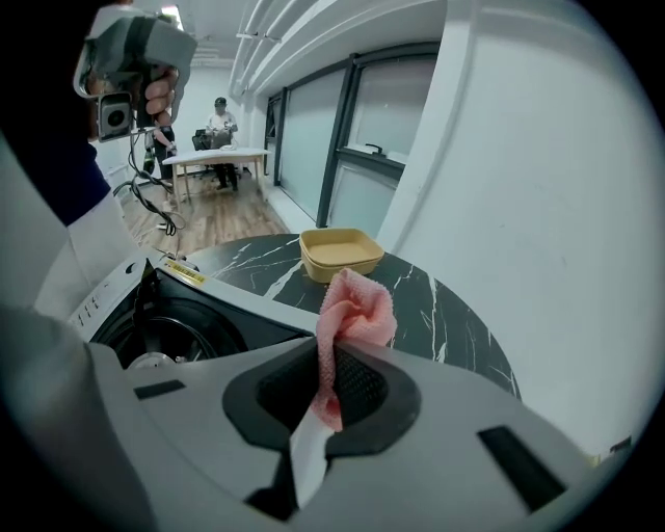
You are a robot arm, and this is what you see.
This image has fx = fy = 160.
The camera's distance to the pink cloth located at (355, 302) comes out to 10.2 cm.
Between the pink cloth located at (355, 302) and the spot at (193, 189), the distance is 366.2 cm.
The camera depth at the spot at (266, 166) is 278.5 cm.
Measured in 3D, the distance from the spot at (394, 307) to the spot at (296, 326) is 21.7 cm.
